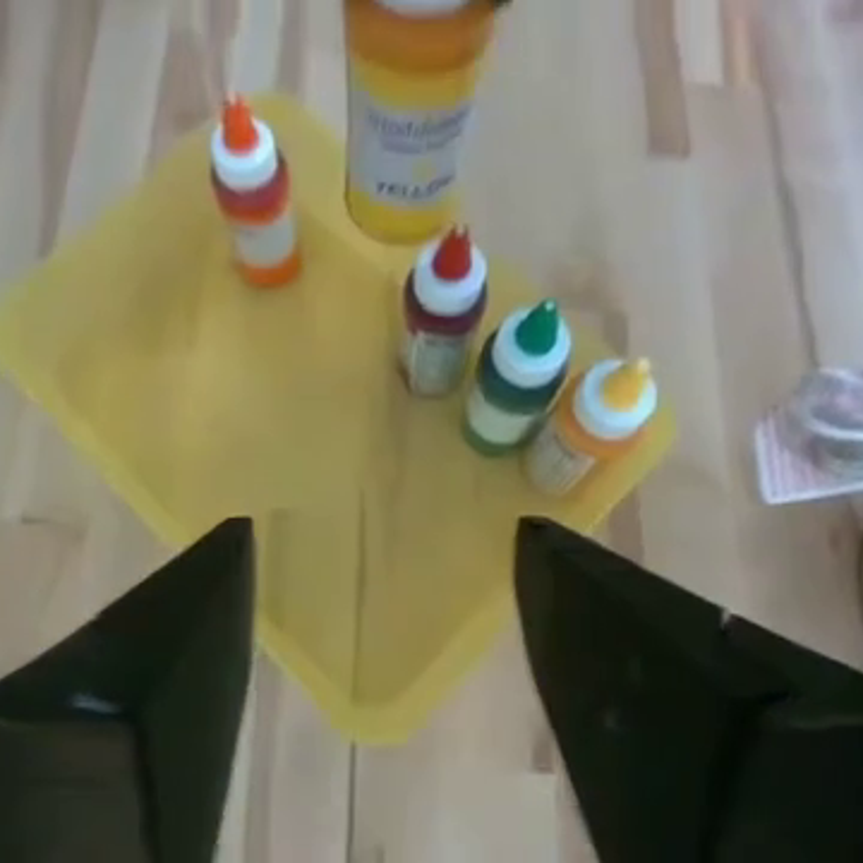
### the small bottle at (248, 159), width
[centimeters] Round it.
roughly 3 centimeters

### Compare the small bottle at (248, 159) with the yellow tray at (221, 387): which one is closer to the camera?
The small bottle, by the look of it.

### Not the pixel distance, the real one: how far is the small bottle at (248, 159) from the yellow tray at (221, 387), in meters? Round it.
approx 0.12 meters

